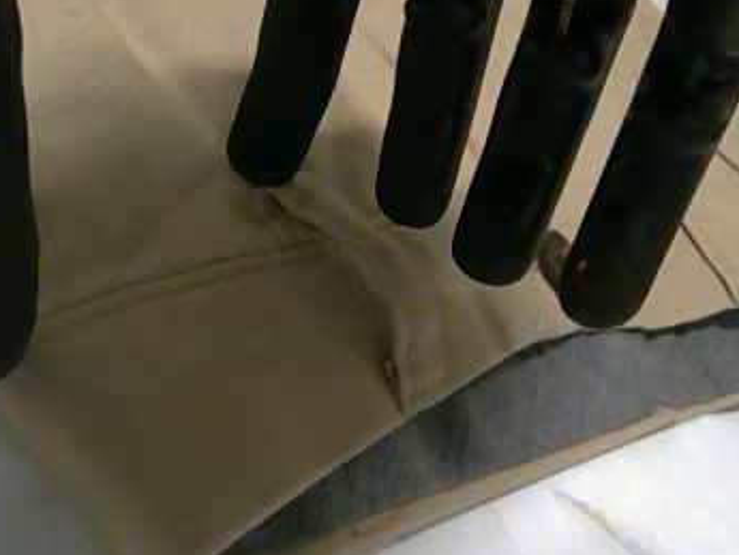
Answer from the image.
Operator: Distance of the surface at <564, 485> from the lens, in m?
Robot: 0.19
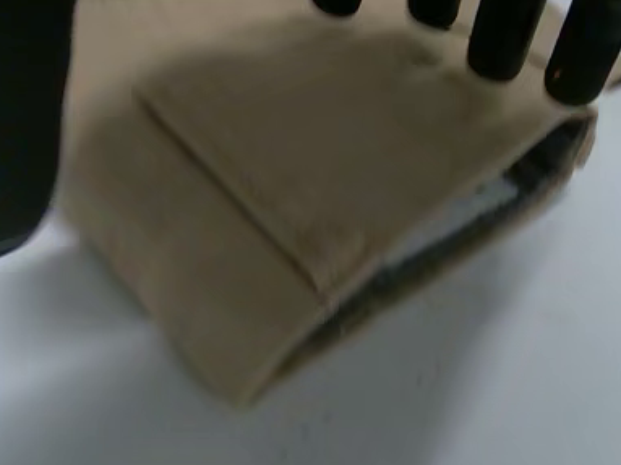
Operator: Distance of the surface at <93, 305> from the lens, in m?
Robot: 0.13
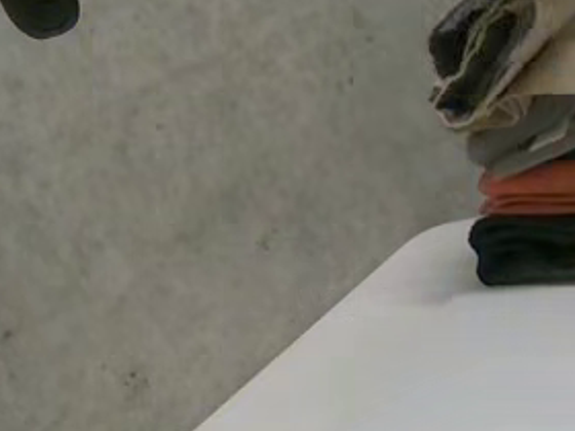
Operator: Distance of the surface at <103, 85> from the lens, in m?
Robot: 0.76
